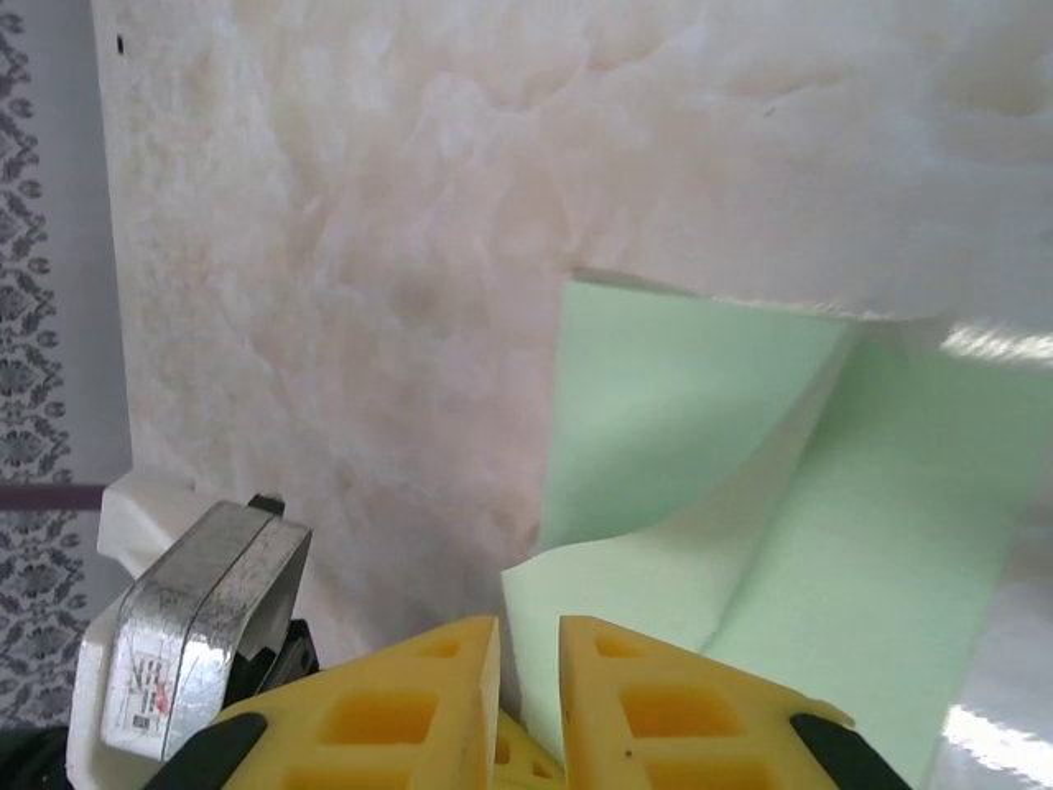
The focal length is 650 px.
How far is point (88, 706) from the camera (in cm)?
12.6
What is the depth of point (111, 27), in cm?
41.4
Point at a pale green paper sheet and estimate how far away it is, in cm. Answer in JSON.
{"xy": [858, 608], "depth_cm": 11.6}
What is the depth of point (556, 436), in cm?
16.5
